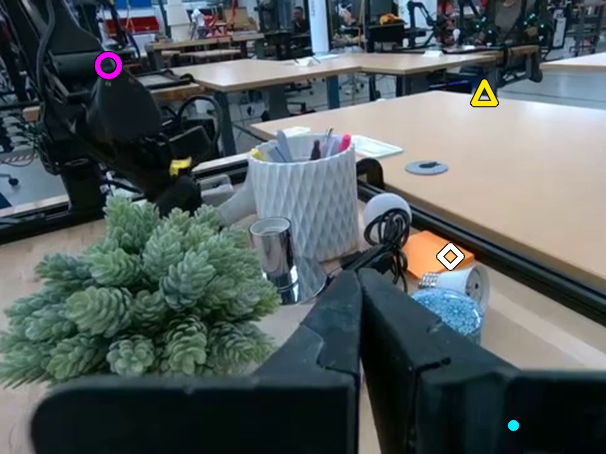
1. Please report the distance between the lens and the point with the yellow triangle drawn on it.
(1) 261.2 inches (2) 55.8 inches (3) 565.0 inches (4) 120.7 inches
(4)
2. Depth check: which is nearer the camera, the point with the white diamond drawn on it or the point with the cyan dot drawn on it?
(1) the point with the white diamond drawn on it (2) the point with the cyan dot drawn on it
(2)
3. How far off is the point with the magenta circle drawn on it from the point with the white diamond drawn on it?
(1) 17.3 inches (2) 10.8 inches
(1)
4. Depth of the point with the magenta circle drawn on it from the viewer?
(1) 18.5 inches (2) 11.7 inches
(1)
